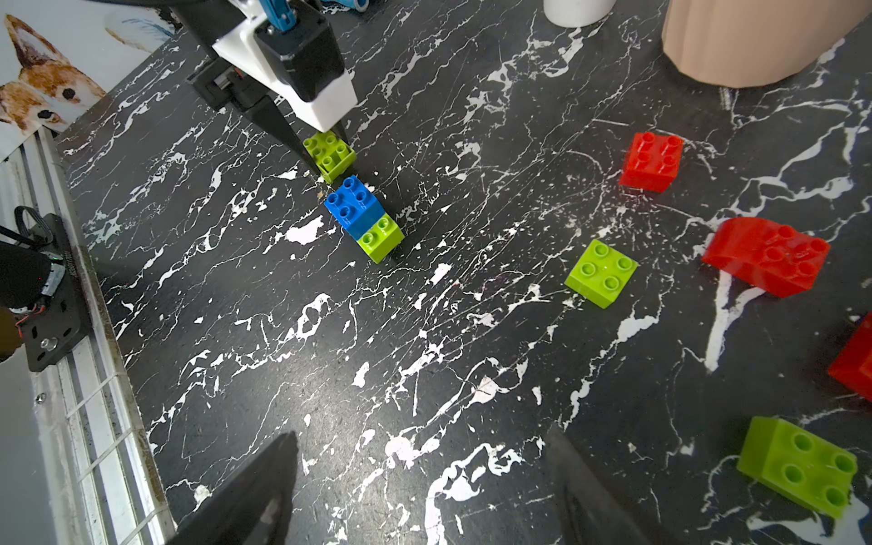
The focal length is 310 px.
1. how far forward along the tool axis is the blue brick at (350, 207) relative to the finger tips
(in m) Number only.
0.155
2. Determine, in the wrist camera frame, whether the TCP must shift up or down to point straight at the blue brick at (350, 207).
up
3. Camera view: the blue brick at (350, 207) left or right of the gripper?
left
